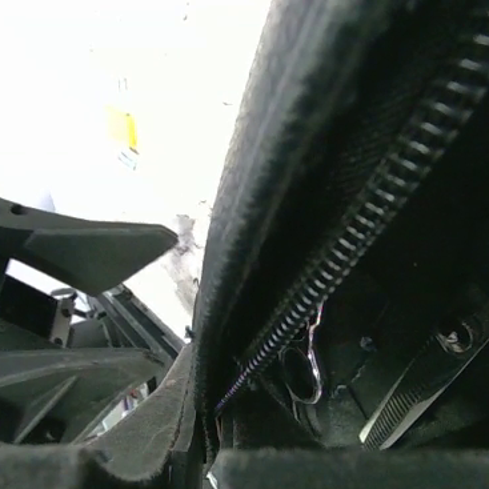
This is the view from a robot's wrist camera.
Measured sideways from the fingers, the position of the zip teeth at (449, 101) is 3 cm to the right.
